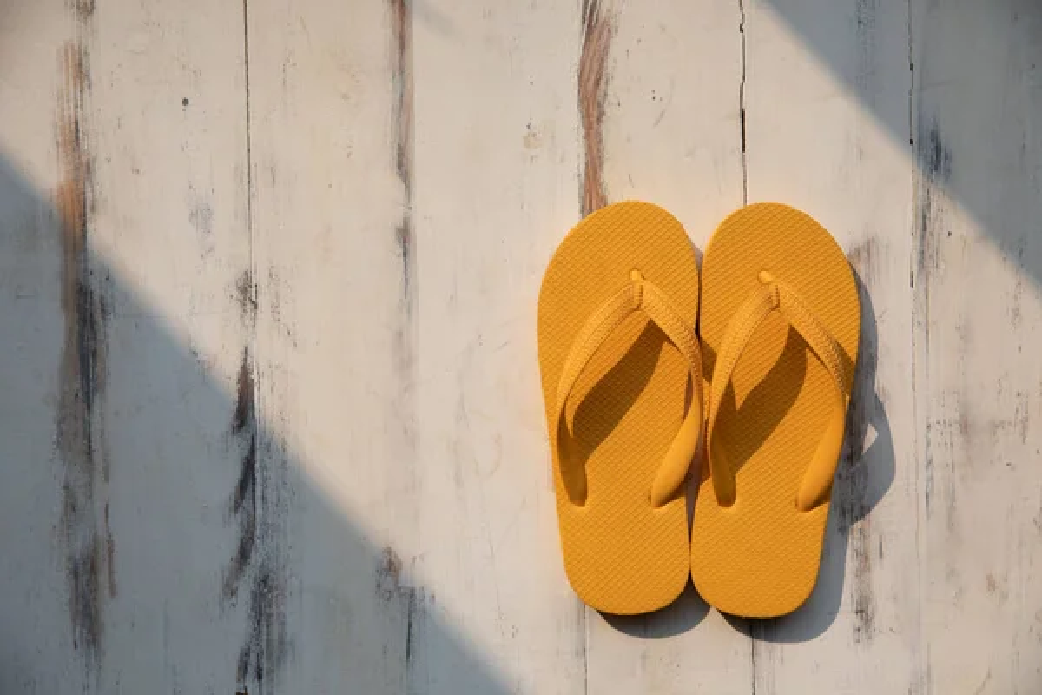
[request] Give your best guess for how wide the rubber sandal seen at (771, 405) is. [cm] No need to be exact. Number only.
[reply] 9
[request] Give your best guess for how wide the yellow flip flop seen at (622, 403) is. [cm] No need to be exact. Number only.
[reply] 10
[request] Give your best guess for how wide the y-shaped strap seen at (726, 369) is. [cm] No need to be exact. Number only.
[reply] 8
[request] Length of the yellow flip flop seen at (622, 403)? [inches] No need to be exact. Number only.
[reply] 10
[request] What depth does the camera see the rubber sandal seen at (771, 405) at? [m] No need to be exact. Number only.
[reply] 0.96
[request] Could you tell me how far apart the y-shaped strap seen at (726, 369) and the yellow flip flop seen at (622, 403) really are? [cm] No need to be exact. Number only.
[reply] 7
